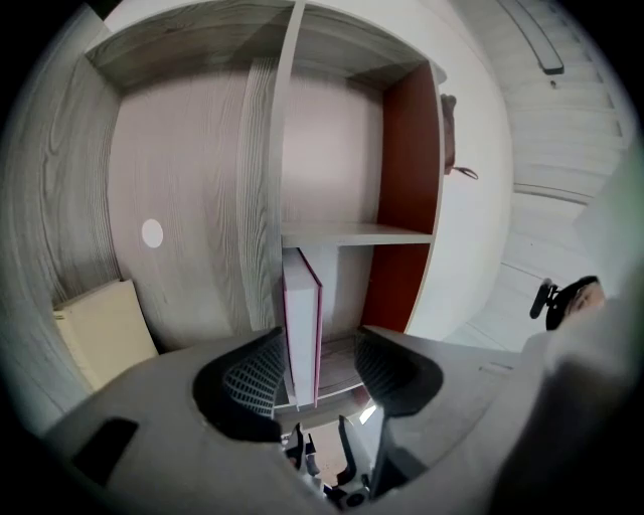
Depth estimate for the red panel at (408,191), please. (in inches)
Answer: Approximately 9.1 in.
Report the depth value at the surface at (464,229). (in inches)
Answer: The depth is 18.0 in.
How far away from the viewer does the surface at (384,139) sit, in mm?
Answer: 260 mm or so.
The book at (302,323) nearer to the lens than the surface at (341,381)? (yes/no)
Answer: Yes
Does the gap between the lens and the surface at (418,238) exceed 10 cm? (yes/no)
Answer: Yes
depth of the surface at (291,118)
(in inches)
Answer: That's 8.1 in.
